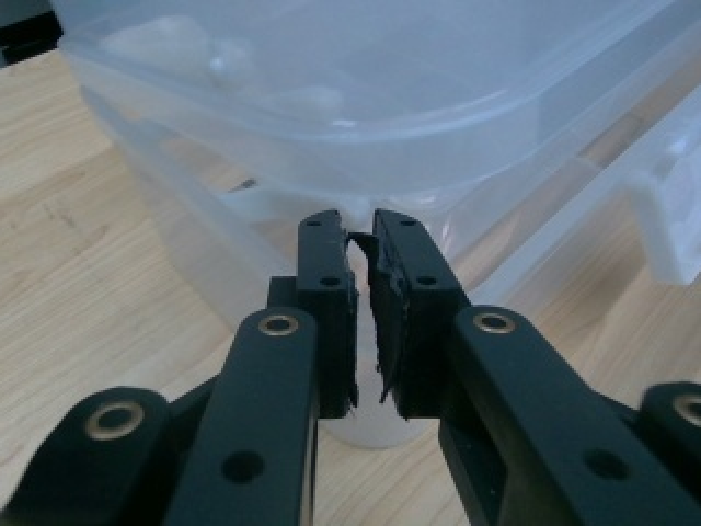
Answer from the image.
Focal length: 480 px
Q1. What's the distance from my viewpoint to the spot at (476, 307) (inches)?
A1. 3.3 inches or so.

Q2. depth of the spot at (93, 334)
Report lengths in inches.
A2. 8.9 inches, roughly.

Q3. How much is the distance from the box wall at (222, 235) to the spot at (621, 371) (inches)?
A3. ~7.4 inches

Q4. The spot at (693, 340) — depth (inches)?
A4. Approximately 9.1 inches.

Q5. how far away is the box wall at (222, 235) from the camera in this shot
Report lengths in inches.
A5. Around 5.6 inches.

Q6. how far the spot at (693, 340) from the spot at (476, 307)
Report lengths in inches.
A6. The distance is about 8.1 inches.

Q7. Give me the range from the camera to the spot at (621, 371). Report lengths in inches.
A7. Close to 8.7 inches.

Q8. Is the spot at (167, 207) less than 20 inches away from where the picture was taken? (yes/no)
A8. Yes.

